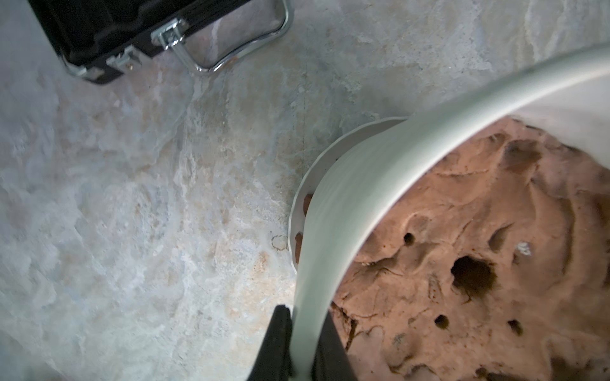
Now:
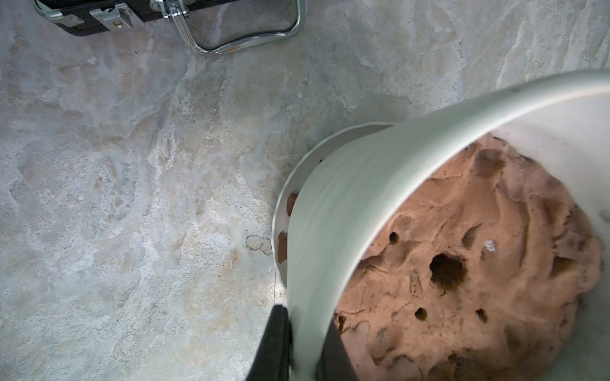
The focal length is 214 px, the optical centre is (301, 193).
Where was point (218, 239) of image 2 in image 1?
[246, 244]
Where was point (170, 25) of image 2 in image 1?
[173, 55]
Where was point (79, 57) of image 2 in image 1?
[107, 103]
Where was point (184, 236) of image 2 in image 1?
[215, 245]
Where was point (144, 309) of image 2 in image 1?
[191, 316]
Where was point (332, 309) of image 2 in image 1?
moved
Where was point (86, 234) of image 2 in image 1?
[135, 255]
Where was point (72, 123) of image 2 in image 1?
[110, 161]
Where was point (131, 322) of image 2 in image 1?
[183, 329]
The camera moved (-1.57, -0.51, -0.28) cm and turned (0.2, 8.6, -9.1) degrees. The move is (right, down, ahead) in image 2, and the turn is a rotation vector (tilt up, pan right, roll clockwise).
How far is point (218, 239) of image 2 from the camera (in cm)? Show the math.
Same point in image 1: (246, 244)
Lens distortion: small
Corrected for the turn = (246, 244) rotated by (-0.2, -8.6, 9.1) degrees = (202, 235)
Parallax in x = 202 − 218 = -16 px
Pixels from centre = 202 − 301 = -99 px
Depth = (focal length × move right − pixels from centre × move ahead) ÷ parallax = (214 × (-1.57) − (-99) × (-0.28)) ÷ (-16) = (-335.98 − 27.72) ÷ (-16) = -363.7 ÷ (-16) = 22.7 cm
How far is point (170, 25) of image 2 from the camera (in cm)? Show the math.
Same point in image 1: (173, 55)
Lens distortion: small, but non-square pixels can throw off triangulation
Depth by eye ≈ 19.6 cm
